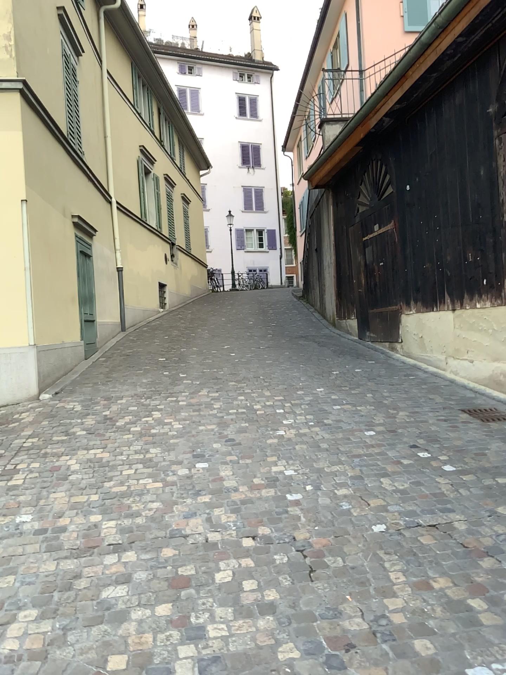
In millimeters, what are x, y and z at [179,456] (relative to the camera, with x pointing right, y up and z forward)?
(-590, -951, 4434)

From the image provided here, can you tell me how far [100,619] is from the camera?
2.38 meters

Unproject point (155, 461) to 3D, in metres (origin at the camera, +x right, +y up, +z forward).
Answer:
(-0.76, -0.97, 4.32)

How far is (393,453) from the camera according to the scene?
4.32 metres

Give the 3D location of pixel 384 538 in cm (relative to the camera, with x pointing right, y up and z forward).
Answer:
(70, -109, 302)

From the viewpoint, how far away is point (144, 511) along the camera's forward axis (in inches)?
135

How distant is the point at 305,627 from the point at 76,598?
1.05m

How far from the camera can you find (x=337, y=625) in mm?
2301

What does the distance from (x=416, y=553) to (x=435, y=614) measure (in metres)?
0.50

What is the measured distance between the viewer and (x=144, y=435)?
498 centimetres

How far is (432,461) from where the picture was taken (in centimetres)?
411

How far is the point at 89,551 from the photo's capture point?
9.73 feet

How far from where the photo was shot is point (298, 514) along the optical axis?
11.0 feet

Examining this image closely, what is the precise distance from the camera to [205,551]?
2.93 meters

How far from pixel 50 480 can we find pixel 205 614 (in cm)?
200
